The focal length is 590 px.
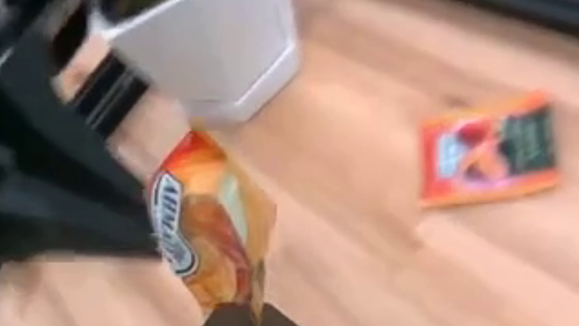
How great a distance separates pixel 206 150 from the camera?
130 millimetres

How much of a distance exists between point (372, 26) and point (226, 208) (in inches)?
15.77

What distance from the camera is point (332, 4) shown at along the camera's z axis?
1.740ft

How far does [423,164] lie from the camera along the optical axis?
0.409 m

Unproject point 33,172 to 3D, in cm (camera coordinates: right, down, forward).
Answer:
(-9.0, 0.3, 19.8)

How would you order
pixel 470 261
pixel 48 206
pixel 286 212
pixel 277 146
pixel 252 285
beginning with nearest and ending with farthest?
1. pixel 252 285
2. pixel 48 206
3. pixel 470 261
4. pixel 286 212
5. pixel 277 146

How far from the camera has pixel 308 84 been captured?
0.497m

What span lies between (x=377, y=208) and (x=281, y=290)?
8.6 cm

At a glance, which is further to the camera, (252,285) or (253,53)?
(253,53)

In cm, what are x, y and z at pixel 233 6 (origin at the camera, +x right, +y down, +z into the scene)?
(-4.1, -11.0, 43.4)

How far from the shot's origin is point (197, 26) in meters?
0.422

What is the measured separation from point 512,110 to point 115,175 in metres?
0.287

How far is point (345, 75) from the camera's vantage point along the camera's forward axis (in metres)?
0.484

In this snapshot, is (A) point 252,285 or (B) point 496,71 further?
(B) point 496,71

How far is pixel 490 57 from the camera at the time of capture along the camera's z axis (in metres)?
0.431

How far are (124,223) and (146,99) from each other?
428 millimetres

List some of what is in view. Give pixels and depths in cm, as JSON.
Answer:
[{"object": "white pot", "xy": [219, 15], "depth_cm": 42.8}, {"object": "wooden table", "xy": [374, 281], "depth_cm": 38.5}, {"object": "orange tea sachet", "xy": [208, 230], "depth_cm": 12.2}]

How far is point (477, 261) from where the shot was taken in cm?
36.4
